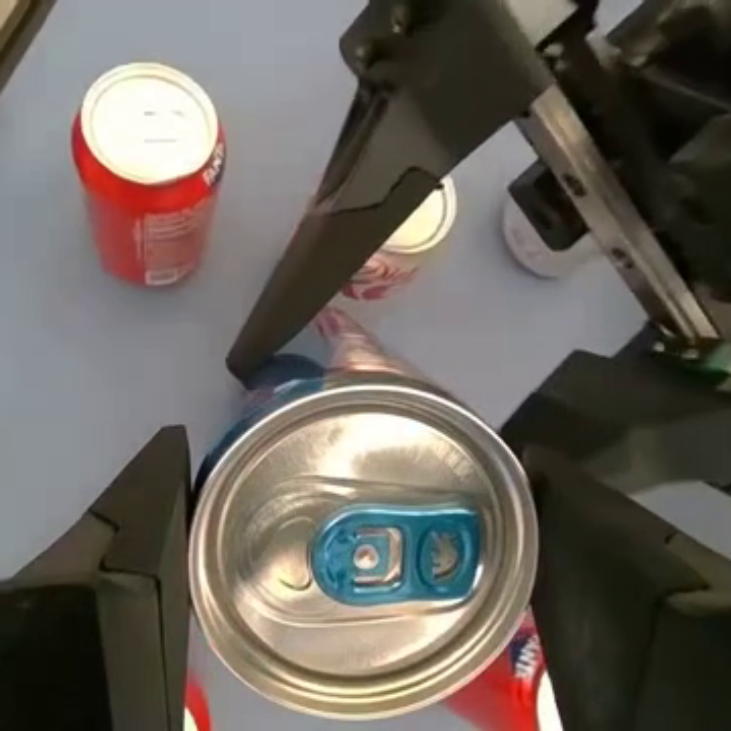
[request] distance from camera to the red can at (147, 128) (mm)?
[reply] Approximately 266 millimeters.
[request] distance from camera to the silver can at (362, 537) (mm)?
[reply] Approximately 94 millimeters.
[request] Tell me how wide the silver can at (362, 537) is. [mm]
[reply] Approximately 51 millimeters.
